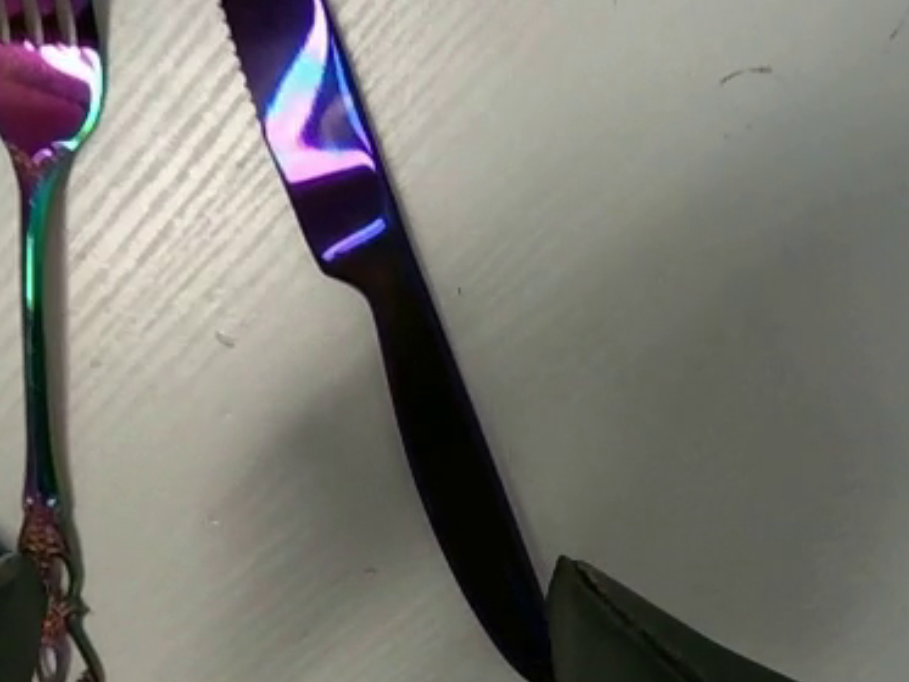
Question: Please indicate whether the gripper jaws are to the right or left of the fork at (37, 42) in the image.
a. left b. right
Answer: b

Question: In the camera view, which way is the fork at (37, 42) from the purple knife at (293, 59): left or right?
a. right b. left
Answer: b

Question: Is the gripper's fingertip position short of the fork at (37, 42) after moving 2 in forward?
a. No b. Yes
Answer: b

